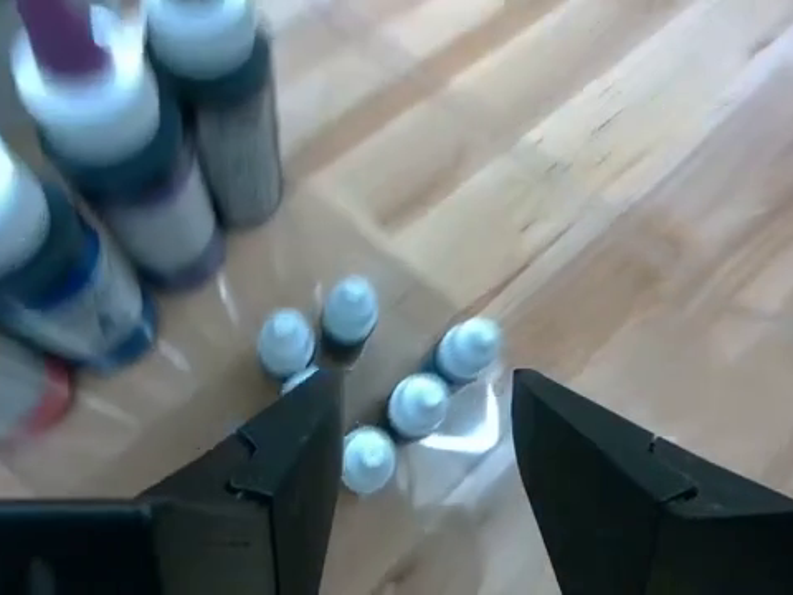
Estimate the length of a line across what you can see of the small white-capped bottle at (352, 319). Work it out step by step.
Real span ≈ 1.8 cm
Endpoints: (321, 319), (377, 319)
Span in pixels = 377 − 321 = 56 px
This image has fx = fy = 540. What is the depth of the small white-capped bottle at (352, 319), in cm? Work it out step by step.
Distance = focal length × real span ÷ span in pixels = 540 × 1.8 ÷ 56 = 17.4 cm
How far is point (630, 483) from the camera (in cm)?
6.6
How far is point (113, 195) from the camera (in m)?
0.138
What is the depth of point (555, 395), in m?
0.092
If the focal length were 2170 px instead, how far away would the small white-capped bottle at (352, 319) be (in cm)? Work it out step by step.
Distance = focal length × real span ÷ span in pixels = 2170 × 1.8 ÷ 56 = 69.8 cm
